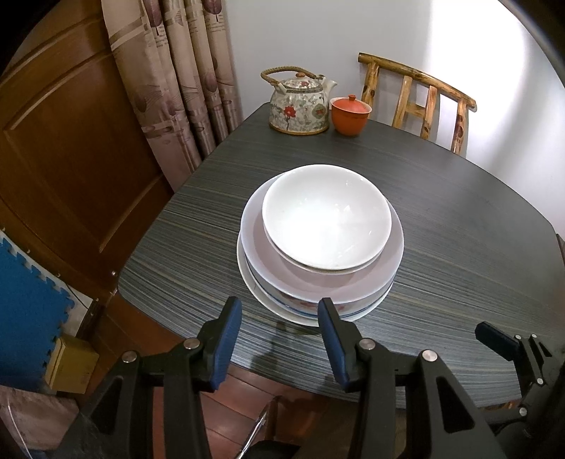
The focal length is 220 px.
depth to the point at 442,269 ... 0.244 m.
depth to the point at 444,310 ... 0.214 m.
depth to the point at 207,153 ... 0.787 m.
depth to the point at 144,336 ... 0.692 m.
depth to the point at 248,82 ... 0.700 m.
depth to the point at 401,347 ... 0.197 m.
